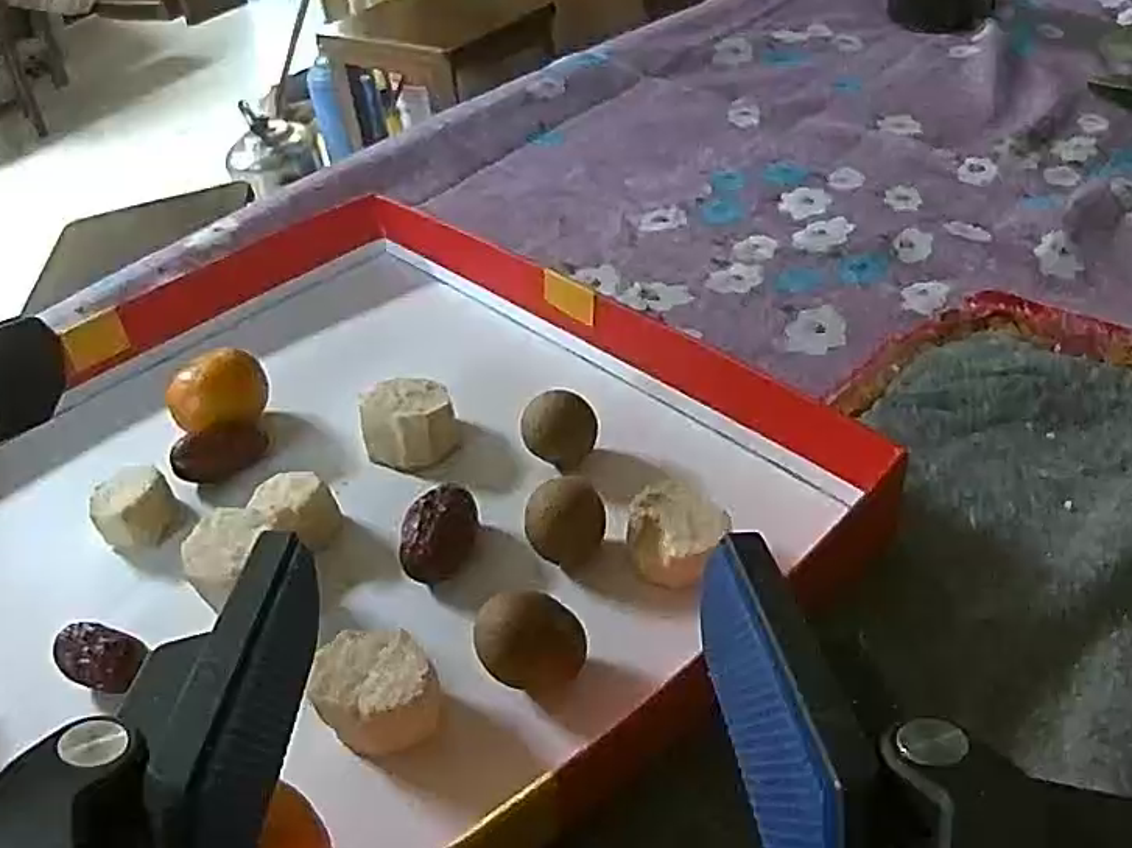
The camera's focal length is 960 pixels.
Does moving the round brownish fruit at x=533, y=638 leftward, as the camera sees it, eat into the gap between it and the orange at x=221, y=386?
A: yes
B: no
A
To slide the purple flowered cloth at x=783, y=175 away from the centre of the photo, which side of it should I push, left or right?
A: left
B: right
A
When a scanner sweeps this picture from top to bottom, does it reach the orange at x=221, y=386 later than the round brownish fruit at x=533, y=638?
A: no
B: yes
A
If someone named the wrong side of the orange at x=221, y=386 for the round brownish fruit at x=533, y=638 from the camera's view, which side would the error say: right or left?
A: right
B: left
B
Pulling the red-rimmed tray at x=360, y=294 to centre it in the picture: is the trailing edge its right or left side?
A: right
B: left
B
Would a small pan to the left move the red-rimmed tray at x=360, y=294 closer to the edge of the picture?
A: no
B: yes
A
